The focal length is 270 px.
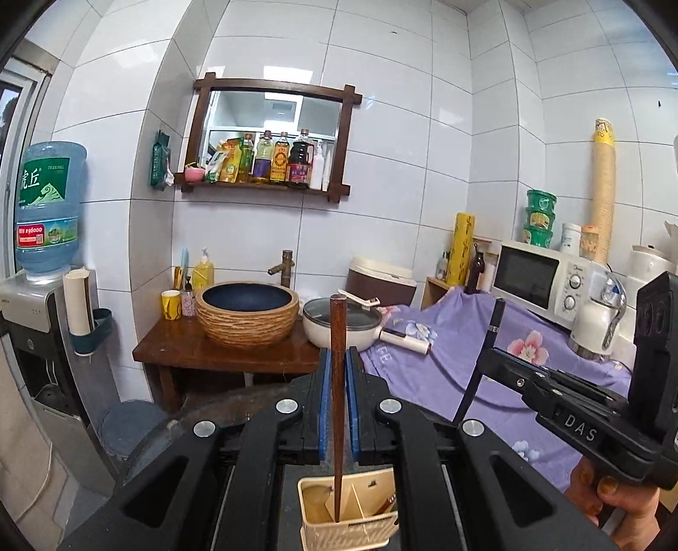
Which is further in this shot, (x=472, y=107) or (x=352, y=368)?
(x=472, y=107)

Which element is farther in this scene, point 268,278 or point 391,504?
point 268,278

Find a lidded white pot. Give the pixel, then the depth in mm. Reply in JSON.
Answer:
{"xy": [318, 331], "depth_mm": 859}

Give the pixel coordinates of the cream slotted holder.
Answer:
(340, 535)

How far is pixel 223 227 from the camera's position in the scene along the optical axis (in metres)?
1.091

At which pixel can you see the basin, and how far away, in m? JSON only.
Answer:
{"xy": [247, 313], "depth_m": 0.774}

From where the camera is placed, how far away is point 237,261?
114.2cm

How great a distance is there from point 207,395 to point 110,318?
18.89 inches

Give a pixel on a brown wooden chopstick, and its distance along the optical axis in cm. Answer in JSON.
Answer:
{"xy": [338, 385], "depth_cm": 11.5}

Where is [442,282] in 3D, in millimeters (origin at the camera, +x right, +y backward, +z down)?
(531, -1306, 31)

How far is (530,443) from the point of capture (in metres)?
0.506

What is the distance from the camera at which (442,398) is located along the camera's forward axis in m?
0.755

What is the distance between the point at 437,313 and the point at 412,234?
1.409 ft

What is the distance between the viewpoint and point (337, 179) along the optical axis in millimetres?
1132

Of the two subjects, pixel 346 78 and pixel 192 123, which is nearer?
pixel 192 123

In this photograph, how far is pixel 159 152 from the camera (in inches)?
27.54

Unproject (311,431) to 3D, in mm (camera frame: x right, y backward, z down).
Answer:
(-8, -68, 45)

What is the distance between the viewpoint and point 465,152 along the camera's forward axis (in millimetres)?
1283

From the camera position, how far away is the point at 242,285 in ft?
3.496

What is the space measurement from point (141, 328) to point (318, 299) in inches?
27.21

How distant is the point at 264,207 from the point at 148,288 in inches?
23.51
